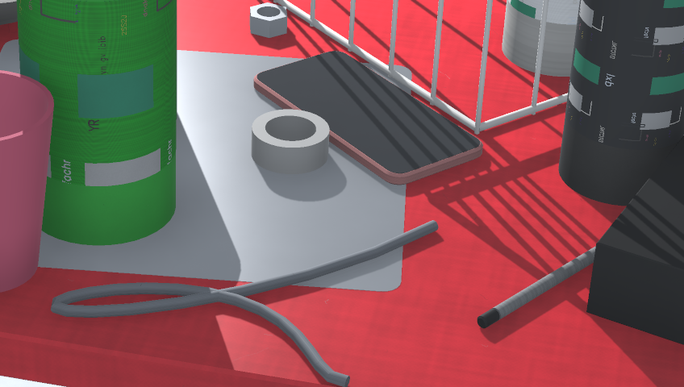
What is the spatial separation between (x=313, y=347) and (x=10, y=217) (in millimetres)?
176

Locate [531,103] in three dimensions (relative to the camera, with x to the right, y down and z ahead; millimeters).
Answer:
(125, -59, 1207)

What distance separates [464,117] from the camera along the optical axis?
46.88 inches

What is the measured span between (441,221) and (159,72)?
19.7 cm

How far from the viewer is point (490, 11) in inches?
44.82

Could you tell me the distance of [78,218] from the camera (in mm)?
1043

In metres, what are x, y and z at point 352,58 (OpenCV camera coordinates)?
(0.007, -0.092, 1.248)

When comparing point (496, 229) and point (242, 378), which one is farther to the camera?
point (496, 229)

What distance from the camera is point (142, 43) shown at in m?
0.995

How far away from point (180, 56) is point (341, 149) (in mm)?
165

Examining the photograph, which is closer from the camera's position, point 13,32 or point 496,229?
point 496,229

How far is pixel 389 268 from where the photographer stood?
41.20 inches

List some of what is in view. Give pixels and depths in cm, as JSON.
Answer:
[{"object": "nut", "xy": [268, 20], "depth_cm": 128.0}]

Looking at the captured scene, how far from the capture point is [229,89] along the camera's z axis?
1.219 meters

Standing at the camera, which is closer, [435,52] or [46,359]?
[46,359]

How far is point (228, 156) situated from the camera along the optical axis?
3.754ft

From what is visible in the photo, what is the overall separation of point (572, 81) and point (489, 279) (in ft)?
0.479

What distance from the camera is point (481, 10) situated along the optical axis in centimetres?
134.2
